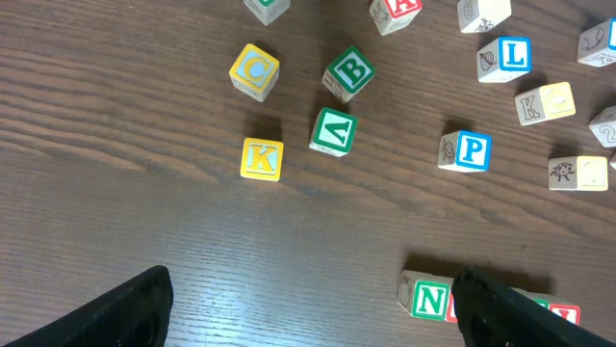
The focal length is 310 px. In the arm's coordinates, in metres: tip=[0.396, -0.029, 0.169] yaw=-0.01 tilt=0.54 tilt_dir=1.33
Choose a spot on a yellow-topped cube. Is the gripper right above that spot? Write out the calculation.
Yellow-topped cube: pixel (262, 155)
Where the gripper would land: (281, 227)
Offset right in the image ≈ -0.017 m
Offset up in the image ≈ 0.058 m
Image right, in the arm's axes = (cos(yaw), sin(yaw)) = (cos(-0.01), sin(-0.01)) = (1.000, -0.010)
Image up, in the arm's axes = (-sin(yaw), cos(yaw)) = (0.010, 1.000)
Move = offset right * image right + offset up * image up = -0.017 * (1.000, -0.010) + 0.058 * (0.010, 1.000) = (-0.016, 0.058) m
Target = tip + move = (0.396, -0.029) + (-0.016, 0.058) = (0.380, 0.029) m
Length of the move = sqrt((-0.016)^2 + 0.058^2) = 0.060 m
Lined up (within 0.02 m)? 0.060 >= 0.02, so no
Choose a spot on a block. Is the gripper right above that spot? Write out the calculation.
Block: pixel (351, 71)
Where the gripper would land: (281, 227)
Offset right in the image ≈ 0.053 m
Offset up in the image ≈ 0.127 m
Image right, in the arm's axes = (cos(yaw), sin(yaw)) = (cos(-0.01), sin(-0.01)) = (1.000, -0.010)
Image up, in the arm's axes = (-sin(yaw), cos(yaw)) = (0.010, 1.000)
Move = offset right * image right + offset up * image up = 0.053 * (1.000, -0.010) + 0.127 * (0.010, 1.000) = (0.054, 0.126) m
Target = tip + move = (0.396, -0.029) + (0.054, 0.126) = (0.450, 0.097) m
Length of the move = sqrt(0.054^2 + 0.126^2) = 0.137 m
Lined up (within 0.02 m)? 0.137 >= 0.02, so no
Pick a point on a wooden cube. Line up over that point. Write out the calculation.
Wooden cube: pixel (505, 57)
Where the gripper would land: (281, 227)
Offset right in the image ≈ 0.189 m
Offset up in the image ≈ 0.147 m
Image right, in the arm's axes = (cos(yaw), sin(yaw)) = (cos(-0.01), sin(-0.01)) = (1.000, -0.010)
Image up, in the arm's axes = (-sin(yaw), cos(yaw)) = (0.010, 1.000)
Move = offset right * image right + offset up * image up = 0.189 * (1.000, -0.010) + 0.147 * (0.010, 1.000) = (0.190, 0.145) m
Target = tip + move = (0.396, -0.029) + (0.190, 0.145) = (0.586, 0.116) m
Length of the move = sqrt(0.190^2 + 0.145^2) = 0.239 m
Already lined up (within 0.02 m)? 0.239 >= 0.02, so no
